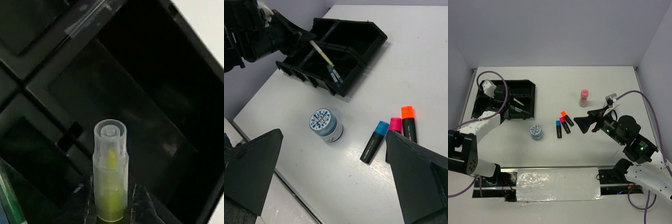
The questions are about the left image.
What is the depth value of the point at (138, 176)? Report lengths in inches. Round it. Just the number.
12

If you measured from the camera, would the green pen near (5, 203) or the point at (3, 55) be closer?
point at (3, 55)

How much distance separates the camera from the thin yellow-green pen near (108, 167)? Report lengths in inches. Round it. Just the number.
4

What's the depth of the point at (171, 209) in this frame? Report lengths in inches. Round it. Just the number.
12

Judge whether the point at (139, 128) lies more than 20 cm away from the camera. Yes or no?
Yes.

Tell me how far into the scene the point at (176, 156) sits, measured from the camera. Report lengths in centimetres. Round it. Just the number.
34

